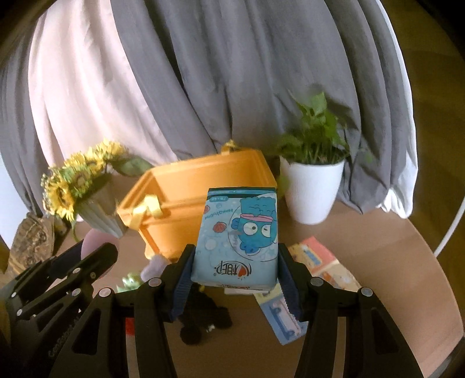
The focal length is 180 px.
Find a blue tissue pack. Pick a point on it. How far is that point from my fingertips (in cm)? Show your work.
Where the fingertips would meet: pixel (236, 249), depth ≈ 12.9 cm
Blue tissue pack: pixel (236, 251), depth ≈ 9.9 cm
Ahead = object depth - fingertip depth = 9.9 - 12.9 = -3.0 cm
Right of the fingertips ≈ 0.0 cm
Down from the fingertips ≈ -0.8 cm
Total distance = √(ahead² + right² + down²) = √((-3.0)² + 0.0² + (-0.8)²) = 3.1 cm
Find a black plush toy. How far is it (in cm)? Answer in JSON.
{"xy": [202, 314], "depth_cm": 21.6}
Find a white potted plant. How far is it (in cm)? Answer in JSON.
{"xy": [314, 152], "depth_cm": 33.1}
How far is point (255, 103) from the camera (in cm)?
34.1
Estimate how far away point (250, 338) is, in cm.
20.7
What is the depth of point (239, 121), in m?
0.377
